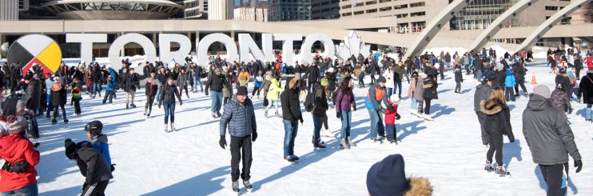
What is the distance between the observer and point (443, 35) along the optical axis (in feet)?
220

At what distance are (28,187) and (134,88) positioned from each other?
1262 centimetres

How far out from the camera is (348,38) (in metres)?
34.3

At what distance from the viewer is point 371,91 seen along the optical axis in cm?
993

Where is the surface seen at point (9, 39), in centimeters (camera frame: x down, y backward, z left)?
(-852, -7640, 4140)

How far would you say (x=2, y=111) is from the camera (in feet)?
32.5

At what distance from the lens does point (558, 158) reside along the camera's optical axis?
4963 millimetres

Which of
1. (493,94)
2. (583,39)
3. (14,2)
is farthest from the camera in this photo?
(14,2)

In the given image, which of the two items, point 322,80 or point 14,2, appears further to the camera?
point 14,2

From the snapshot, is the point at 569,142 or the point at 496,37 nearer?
the point at 569,142

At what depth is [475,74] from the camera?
24837 mm

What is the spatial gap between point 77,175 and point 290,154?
352 centimetres

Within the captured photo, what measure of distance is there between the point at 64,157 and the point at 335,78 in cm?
900

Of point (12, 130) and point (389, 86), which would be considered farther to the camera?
point (389, 86)

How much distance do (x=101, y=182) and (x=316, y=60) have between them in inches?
791

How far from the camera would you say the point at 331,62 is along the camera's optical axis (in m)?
27.4

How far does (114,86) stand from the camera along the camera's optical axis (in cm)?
2010

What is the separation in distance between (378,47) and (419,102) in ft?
192

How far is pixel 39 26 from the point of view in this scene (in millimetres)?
70308

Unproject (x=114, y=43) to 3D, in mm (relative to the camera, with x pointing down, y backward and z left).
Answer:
(-2891, -27392, 9571)

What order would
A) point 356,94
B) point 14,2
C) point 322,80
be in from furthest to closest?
point 14,2 → point 356,94 → point 322,80

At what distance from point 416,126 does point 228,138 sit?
4.74 meters

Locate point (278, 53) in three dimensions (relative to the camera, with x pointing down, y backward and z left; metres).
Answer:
(-4.54, -50.94, 1.76)
